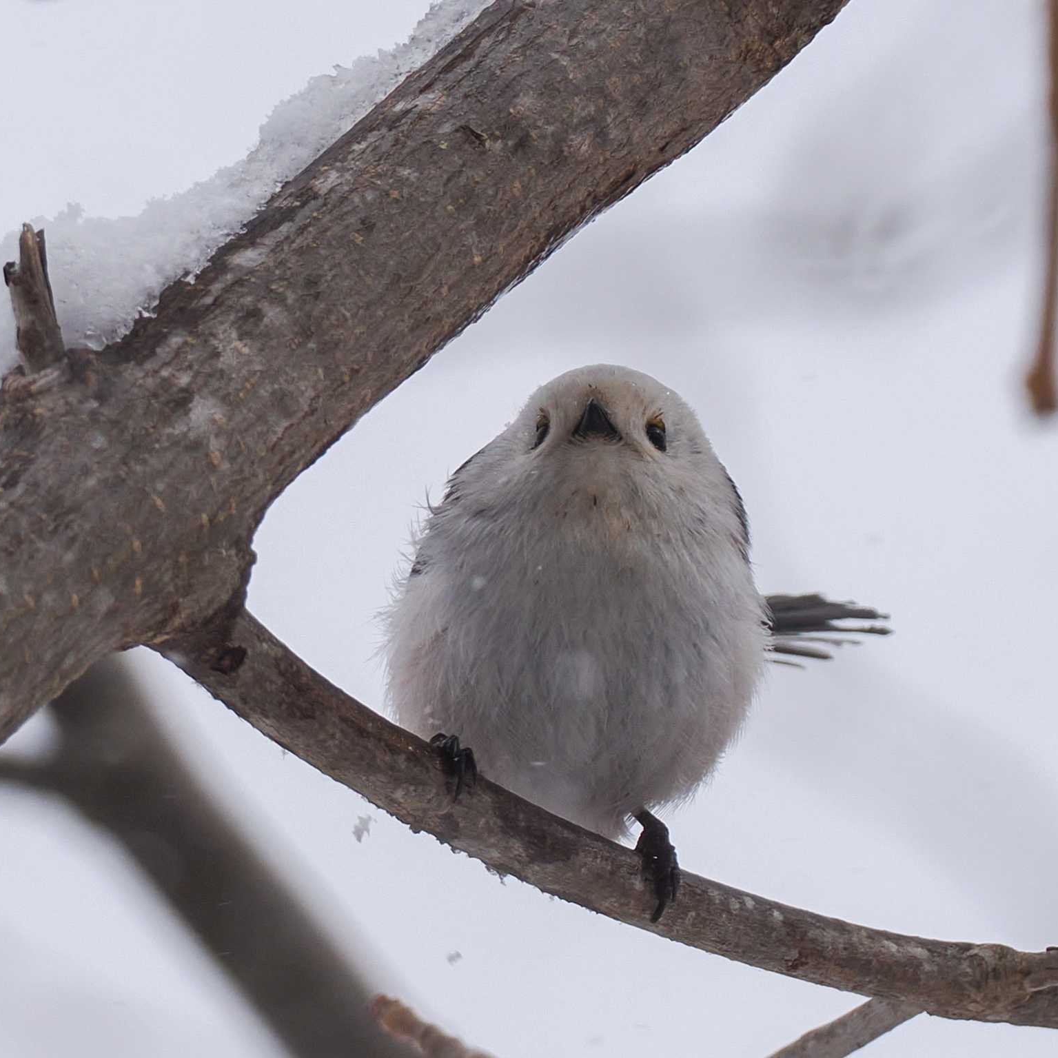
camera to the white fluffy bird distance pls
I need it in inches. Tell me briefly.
Estimated at 11.9 inches.
